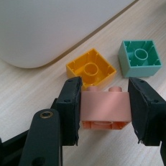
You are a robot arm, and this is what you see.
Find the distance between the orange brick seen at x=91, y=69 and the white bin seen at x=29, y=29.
59 mm
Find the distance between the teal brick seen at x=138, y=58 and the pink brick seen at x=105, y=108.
78 mm
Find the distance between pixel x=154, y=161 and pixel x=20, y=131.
112 mm
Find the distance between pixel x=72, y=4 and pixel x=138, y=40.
72 mm
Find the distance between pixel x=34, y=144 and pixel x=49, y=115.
18 mm
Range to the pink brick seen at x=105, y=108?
85 mm
